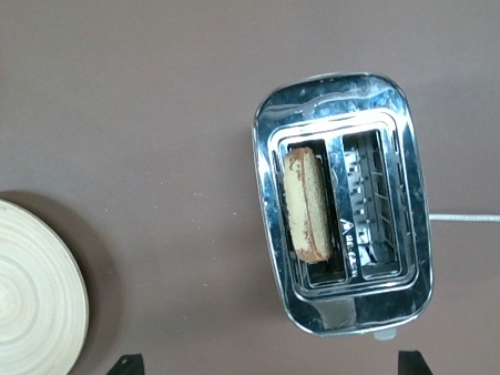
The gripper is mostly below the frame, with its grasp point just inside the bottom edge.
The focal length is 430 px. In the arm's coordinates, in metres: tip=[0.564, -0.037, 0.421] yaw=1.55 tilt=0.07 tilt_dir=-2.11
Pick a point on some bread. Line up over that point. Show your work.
Bread: at (308, 202)
Where the gripper would land: (301, 254)
Offset right in the image ≈ 0.006 m
Offset up in the image ≈ 0.043 m
Image right, in the arm's axes = (cos(yaw), sin(yaw)) = (cos(1.55), sin(1.55)) = (0.021, 1.000)
Image up, in the arm's axes = (-sin(yaw), cos(yaw)) = (-1.000, 0.021)
Move = offset right * image right + offset up * image up = 0.006 * (0.021, 1.000) + 0.043 * (-1.000, 0.021) = (-0.043, 0.007) m
New position = tip + move = (0.564, -0.037) + (-0.043, 0.007) = (0.521, -0.030) m
Distance to move = sqrt((-0.043)^2 + 0.007^2) = 0.044 m
Lined up before moving (within 0.02 m)? 0.044 >= 0.02, so no
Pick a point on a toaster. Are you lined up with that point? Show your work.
Toaster: at (343, 202)
Where the gripper would land: (301, 254)
Offset right in the image ≈ 0.037 m
Offset up in the image ≈ 0.041 m
Image right, in the arm's axes = (cos(yaw), sin(yaw)) = (cos(1.55), sin(1.55)) = (0.021, 1.000)
Image up, in the arm's axes = (-sin(yaw), cos(yaw)) = (-1.000, 0.021)
Move = offset right * image right + offset up * image up = 0.037 * (0.021, 1.000) + 0.041 * (-1.000, 0.021) = (-0.040, 0.038) m
New position = tip + move = (0.564, -0.037) + (-0.040, 0.038) = (0.524, 0.001) m
Distance to move = sqrt((-0.040)^2 + 0.038^2) = 0.055 m
Lined up (within 0.02 m)? 0.055 >= 0.02, so no
